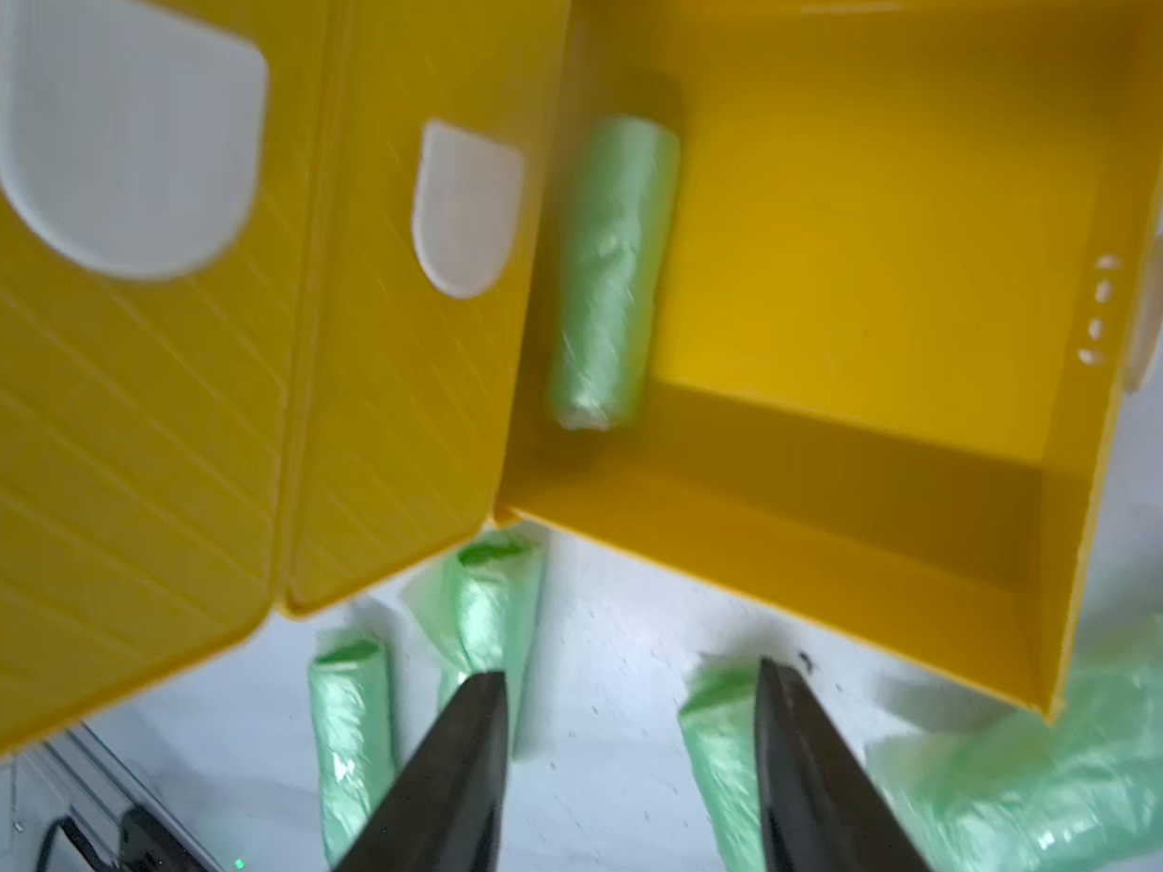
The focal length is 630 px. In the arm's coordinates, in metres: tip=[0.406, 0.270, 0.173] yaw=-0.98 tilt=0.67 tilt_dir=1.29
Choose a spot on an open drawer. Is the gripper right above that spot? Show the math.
Open drawer: pixel (873, 220)
Spot straight below the gripper: (825, 504)
Gap right in the image ≈ 0.019 m
Gap up in the image ≈ 0.096 m
Image right, in the arm's axes = (cos(yaw), sin(yaw)) = (cos(-0.98), sin(-0.98)) = (0.557, -0.830)
Image up, in the arm's axes = (-sin(yaw), cos(yaw)) = (0.830, 0.557)
Move = gap right × image right + gap up × image up = 0.019 × (0.557, -0.830) + 0.096 × (0.830, 0.557) = (0.090, 0.038) m
Target = tip + move = (0.406, 0.270) + (0.090, 0.038) = (0.496, 0.308) m
Length of the move = √(0.090² + 0.038²) = 0.098 m
Lined up (within 0.02 m)? 0.098 ≥ 0.02, so no
